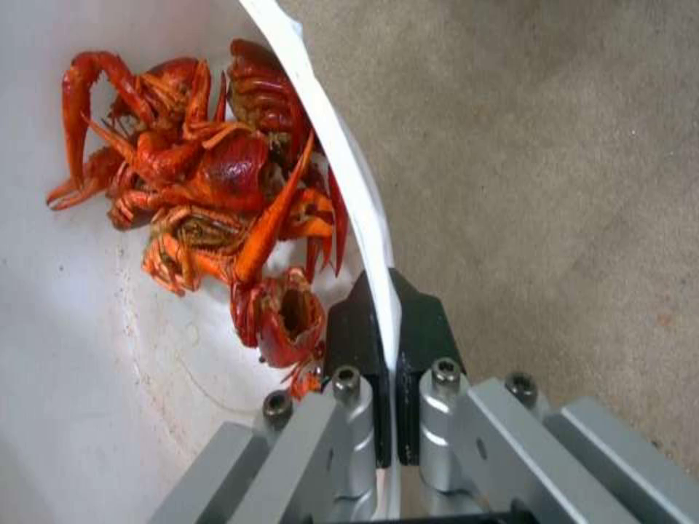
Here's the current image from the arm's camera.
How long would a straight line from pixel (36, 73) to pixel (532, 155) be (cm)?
Around 67.0 cm
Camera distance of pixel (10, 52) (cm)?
Around 15.7 cm
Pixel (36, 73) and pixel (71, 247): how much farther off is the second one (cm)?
Around 3.1 cm
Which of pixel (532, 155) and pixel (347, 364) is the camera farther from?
Pixel (532, 155)
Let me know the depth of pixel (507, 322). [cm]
Around 67.8 cm
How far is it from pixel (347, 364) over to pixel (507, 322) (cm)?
Around 65.8 cm
